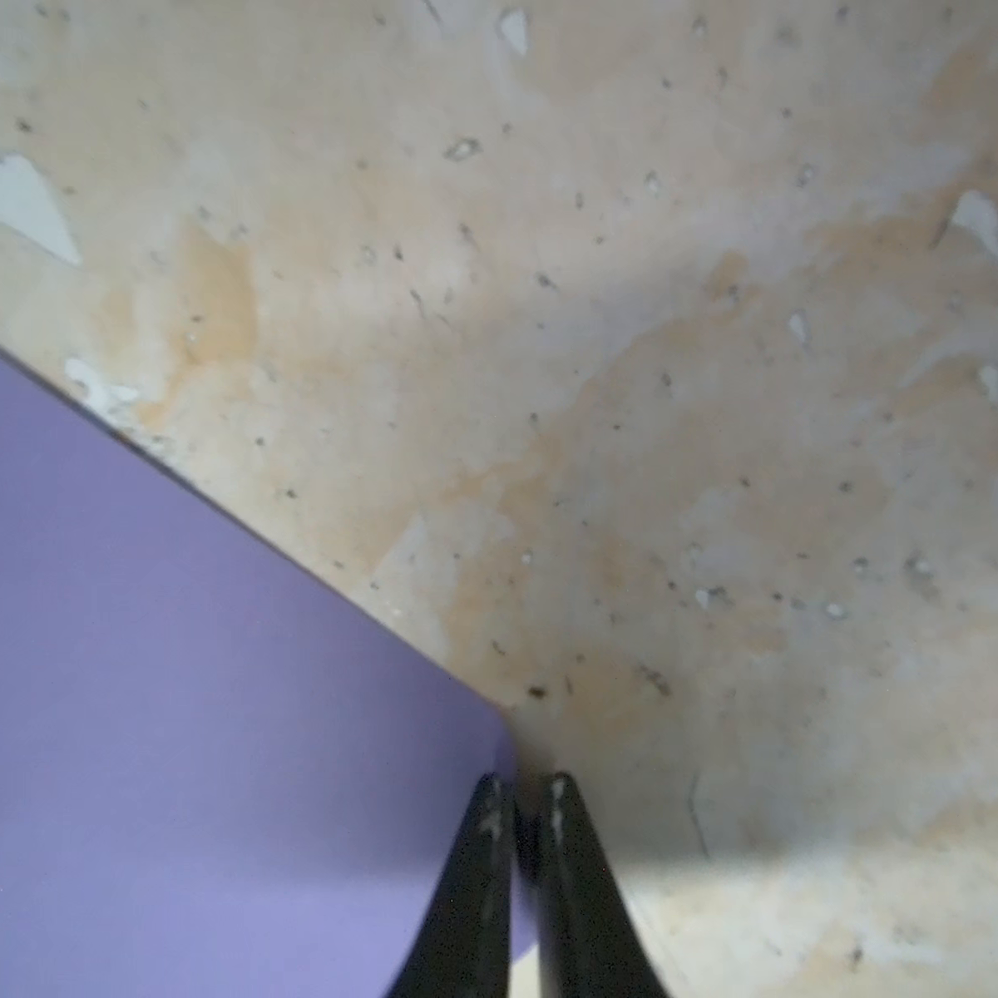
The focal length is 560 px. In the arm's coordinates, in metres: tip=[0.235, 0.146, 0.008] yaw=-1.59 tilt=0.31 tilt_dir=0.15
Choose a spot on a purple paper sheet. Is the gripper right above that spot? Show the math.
Purple paper sheet: at (70, 757)
Where the gripper would land: (510, 805)
Offset right in the image ≈ -0.077 m
Offset up in the image ≈ 0.006 m
Image right, in the arm's axes = (cos(yaw), sin(yaw)) = (cos(-1.59), sin(-1.59)) = (-0.019, -1.000)
Image up, in the arm's axes = (-sin(yaw), cos(yaw)) = (1.000, -0.019)
Move = offset right × image right + offset up × image up = -0.077 × (-0.019, -1.000) + 0.006 × (1.000, -0.019) = (0.007, 0.077) m
New position = tip + move = (0.235, 0.146) + (0.007, 0.077) = (0.242, 0.223) m
Distance to move = √(0.007² + 0.077²) = 0.077 m
Lined up (within 0.02 m)? 0.077 ≥ 0.02, so no
